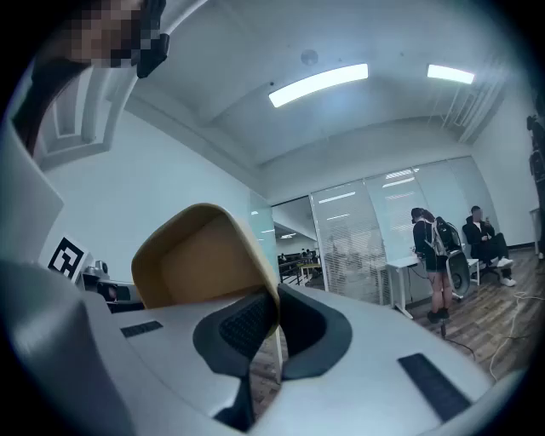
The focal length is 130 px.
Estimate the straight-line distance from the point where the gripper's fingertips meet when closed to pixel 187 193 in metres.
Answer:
1.700

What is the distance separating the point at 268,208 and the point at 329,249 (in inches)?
64.92

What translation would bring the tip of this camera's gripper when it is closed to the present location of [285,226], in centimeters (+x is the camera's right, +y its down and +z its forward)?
(40.6, 19.1, 432.7)

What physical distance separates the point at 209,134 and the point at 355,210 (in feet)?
10.621

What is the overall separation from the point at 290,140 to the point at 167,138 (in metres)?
2.536

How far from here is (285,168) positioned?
3372 millimetres

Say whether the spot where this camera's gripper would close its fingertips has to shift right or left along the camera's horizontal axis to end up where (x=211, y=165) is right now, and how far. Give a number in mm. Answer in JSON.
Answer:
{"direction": "left", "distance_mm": 959}

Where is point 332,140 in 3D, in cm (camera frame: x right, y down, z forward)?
(151.8, -203.3, 291.5)

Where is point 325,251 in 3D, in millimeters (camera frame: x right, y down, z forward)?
(1040, 658, 2476)

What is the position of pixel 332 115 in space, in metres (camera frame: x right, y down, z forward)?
(1.235, -2.196, 2.181)

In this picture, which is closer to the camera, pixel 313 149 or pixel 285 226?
pixel 313 149

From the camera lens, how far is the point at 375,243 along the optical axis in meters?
2.085

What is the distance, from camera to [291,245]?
5897 mm

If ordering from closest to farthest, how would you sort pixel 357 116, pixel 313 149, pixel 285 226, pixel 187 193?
pixel 187 193, pixel 357 116, pixel 313 149, pixel 285 226

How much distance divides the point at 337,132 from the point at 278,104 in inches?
74.74

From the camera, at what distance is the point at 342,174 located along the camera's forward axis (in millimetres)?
2670

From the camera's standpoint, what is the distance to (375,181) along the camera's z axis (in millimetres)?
2303

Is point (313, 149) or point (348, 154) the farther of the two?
point (313, 149)

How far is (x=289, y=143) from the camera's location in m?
2.897

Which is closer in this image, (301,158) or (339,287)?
(339,287)

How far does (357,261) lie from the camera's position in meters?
2.168

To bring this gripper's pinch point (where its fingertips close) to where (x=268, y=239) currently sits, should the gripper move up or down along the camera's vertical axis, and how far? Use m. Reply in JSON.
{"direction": "down", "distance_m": 0.399}

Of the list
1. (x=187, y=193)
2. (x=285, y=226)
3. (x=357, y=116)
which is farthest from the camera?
(x=285, y=226)

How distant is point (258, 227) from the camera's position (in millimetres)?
2568

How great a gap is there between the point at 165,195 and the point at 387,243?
347.7 centimetres

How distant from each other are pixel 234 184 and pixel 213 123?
1.430 metres

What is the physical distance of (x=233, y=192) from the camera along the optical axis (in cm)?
215.8
